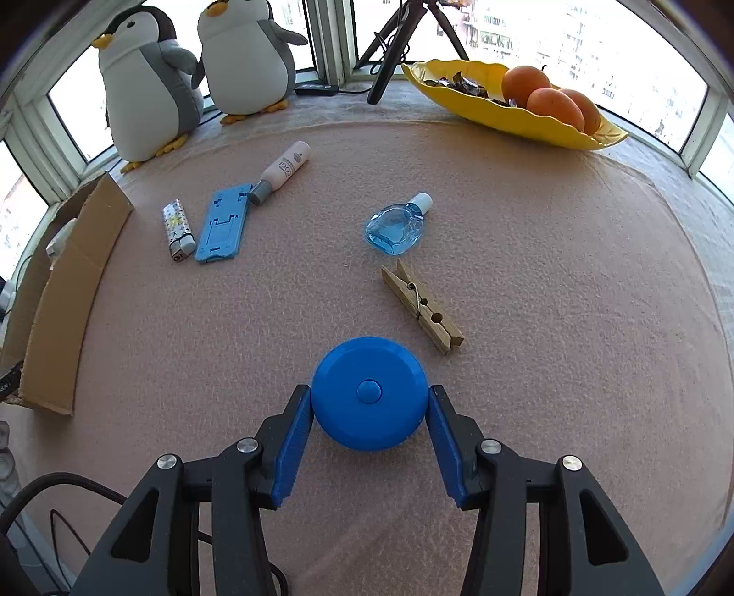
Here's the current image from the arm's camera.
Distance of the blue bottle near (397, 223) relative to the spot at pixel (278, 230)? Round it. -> 9 cm
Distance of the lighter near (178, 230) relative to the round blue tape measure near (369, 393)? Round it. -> 21 cm
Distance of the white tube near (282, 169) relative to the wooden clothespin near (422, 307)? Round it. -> 16 cm
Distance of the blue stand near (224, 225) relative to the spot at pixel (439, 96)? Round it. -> 24 cm
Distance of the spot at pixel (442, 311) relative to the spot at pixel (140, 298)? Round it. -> 23 cm
